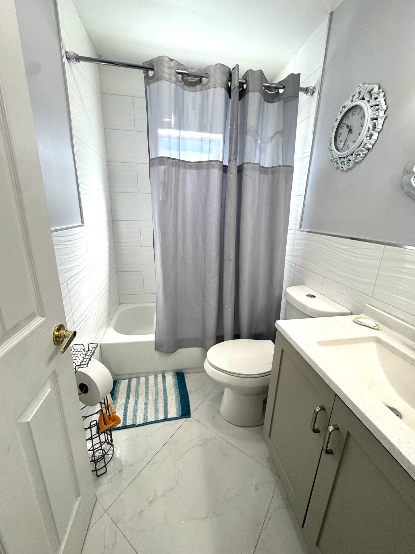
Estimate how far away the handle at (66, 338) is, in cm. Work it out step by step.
Edges: (76, 331), (60, 353)
Real span ~ 8.6 cm
Apparent span = sqrt((76 - 60)**2 + (353 - 331)**2) = 27 px
Focal length ~ 220 px
Depth = focal length * real span / apparent span = 220 * 8.6 / 27 = 70.1 cm
